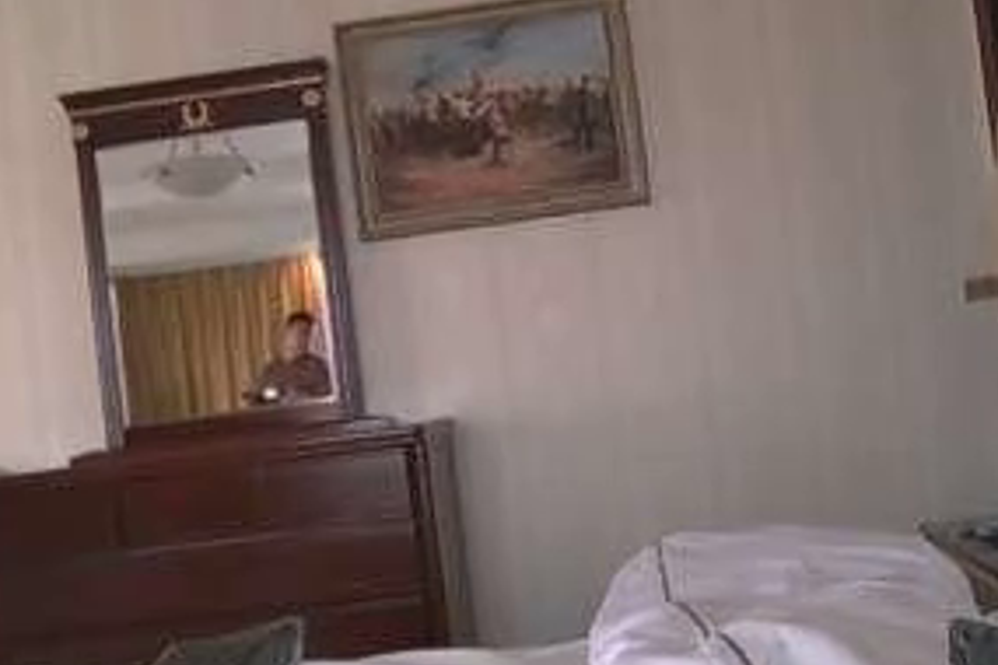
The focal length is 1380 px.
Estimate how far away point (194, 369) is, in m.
3.69
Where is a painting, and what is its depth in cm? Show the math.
Position in the image: (488, 113)
Opposite edges: (351, 132), (635, 94)
Apparent size = √((635 − 351)² + (132 − 94)²) = 287 px
True size ≈ 77.3 cm
Distance = focal length × true size ÷ apparent size = 1380 × 77.3 ÷ 287 = 371.7 cm
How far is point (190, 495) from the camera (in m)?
3.26
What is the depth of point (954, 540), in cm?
233.9
